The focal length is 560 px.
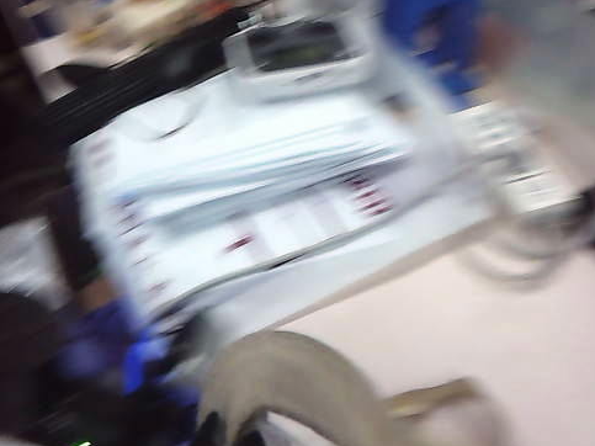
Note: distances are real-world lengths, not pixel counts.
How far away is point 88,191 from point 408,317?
0.441 metres

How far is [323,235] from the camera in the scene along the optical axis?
25.04 inches

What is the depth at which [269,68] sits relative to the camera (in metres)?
0.706

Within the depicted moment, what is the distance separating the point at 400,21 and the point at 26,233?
3.370 ft

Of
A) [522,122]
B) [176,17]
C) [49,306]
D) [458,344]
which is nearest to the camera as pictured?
[49,306]

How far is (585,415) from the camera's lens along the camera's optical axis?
512 mm

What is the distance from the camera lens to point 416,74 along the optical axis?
0.761 metres

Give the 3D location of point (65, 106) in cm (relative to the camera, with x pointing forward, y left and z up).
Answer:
(86.0, 36.1, 18.1)

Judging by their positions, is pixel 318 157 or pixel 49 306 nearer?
pixel 49 306

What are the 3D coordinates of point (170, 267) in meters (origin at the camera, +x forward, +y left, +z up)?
(0.630, 0.143, -0.051)

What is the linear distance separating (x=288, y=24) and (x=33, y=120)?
418 millimetres

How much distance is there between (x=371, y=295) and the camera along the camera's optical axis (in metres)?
0.614

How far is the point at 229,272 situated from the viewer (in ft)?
2.022

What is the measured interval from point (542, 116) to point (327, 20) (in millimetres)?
329

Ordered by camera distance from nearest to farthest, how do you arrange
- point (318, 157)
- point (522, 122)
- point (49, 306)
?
point (49, 306) < point (318, 157) < point (522, 122)

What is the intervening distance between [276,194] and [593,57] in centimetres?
42.4

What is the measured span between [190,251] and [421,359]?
276 millimetres

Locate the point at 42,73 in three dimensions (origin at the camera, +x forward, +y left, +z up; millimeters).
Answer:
(969, 449, 263)

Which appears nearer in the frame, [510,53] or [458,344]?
[458,344]

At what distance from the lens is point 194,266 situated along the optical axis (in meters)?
0.626

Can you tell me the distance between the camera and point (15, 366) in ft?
1.018

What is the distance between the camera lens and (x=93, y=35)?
100.8cm

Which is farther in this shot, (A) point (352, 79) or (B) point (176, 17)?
(B) point (176, 17)
